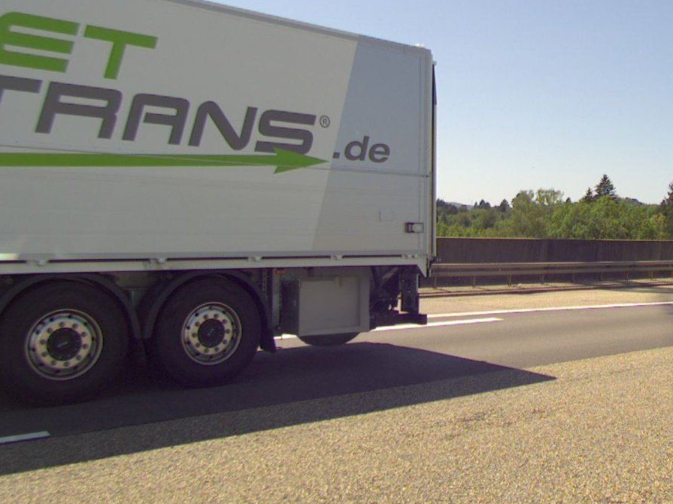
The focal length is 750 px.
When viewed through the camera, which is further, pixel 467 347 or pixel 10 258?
pixel 467 347

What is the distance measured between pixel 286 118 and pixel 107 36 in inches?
70.7

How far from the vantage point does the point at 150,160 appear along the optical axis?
723 cm

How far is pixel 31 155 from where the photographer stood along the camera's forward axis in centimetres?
674

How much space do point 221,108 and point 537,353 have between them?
4.77 m

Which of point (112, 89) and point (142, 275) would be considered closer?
point (112, 89)

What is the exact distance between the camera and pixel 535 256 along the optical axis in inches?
868

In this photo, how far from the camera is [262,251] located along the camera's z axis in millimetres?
7809

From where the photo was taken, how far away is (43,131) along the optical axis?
6.78m

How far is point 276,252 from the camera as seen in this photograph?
7.88m

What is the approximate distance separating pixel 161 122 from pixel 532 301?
11.5 metres

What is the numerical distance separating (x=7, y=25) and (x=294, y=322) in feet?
12.4

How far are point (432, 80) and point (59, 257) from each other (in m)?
4.52

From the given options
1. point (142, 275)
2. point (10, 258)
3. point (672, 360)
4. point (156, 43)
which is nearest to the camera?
point (10, 258)

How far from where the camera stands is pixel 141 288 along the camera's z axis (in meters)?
7.79

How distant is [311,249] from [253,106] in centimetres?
154

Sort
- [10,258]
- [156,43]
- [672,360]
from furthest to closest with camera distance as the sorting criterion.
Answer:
[672,360] → [156,43] → [10,258]

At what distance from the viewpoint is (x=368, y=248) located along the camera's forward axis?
845 centimetres

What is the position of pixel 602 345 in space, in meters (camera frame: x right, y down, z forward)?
(3.66, 1.26, 9.86)

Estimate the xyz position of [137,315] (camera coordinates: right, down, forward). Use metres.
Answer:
(-1.86, 0.59, 7.67)

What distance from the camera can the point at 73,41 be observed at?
690 centimetres

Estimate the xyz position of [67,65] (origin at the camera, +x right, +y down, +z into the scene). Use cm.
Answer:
(-225, -154, 688)
